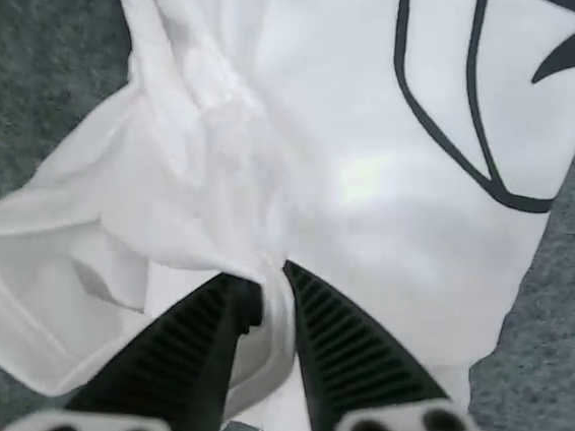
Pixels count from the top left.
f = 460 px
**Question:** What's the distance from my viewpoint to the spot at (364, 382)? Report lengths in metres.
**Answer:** 0.086 m

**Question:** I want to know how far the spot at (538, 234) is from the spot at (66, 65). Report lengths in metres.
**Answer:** 0.153 m

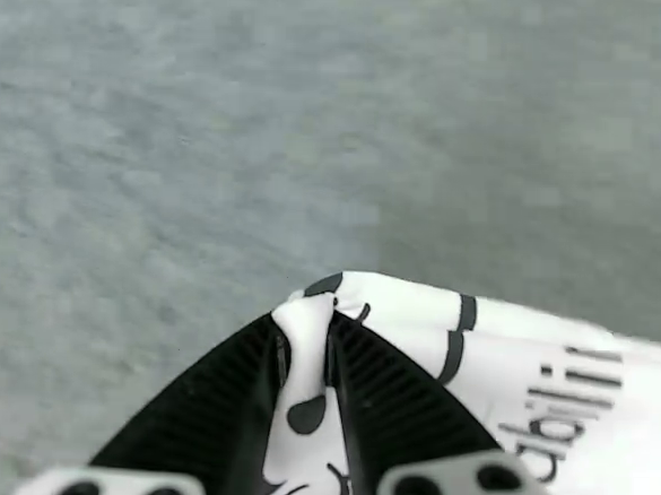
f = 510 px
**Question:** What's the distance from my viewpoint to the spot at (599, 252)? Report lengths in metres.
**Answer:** 0.238 m

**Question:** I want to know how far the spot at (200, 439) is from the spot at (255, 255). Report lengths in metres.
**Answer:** 0.131 m

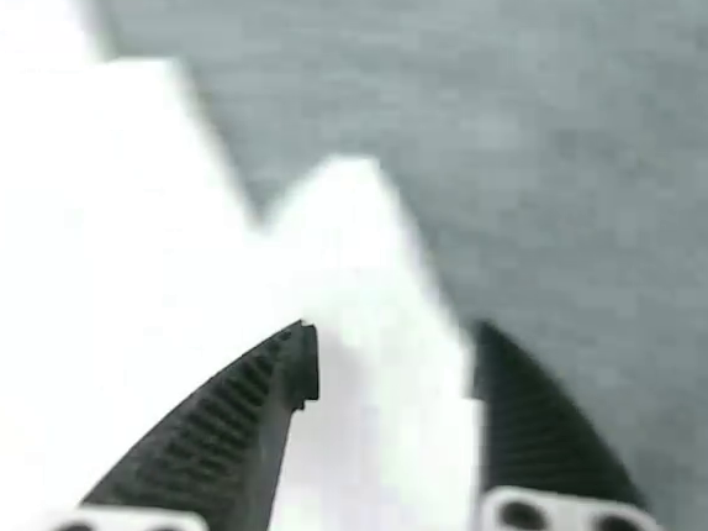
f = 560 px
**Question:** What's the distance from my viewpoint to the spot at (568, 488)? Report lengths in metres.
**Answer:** 0.082 m

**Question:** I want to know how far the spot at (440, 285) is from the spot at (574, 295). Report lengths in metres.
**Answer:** 0.037 m

